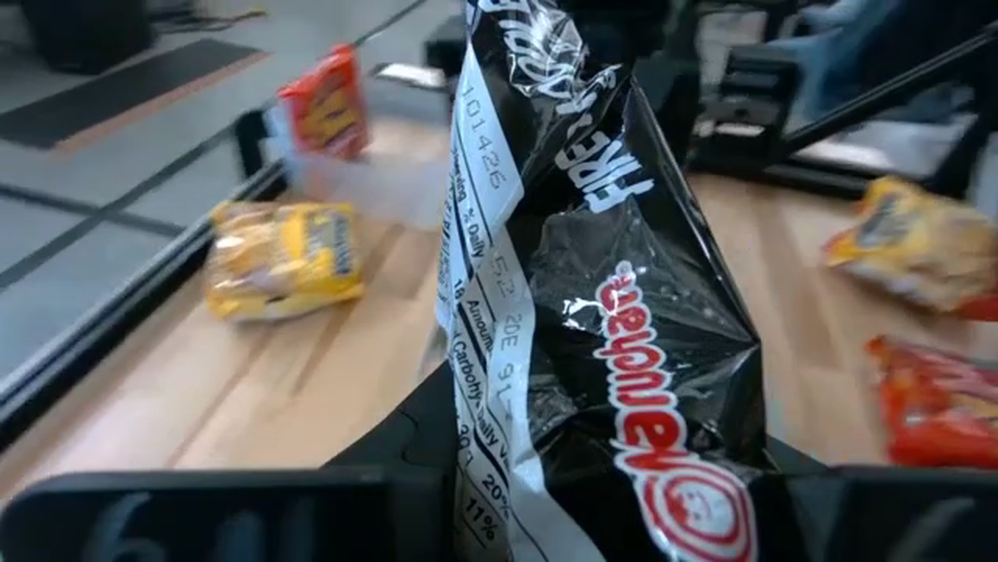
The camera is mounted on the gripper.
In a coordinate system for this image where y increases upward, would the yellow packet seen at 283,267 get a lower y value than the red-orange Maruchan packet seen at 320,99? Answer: yes
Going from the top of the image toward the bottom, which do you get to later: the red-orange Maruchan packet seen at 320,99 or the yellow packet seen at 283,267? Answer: the yellow packet
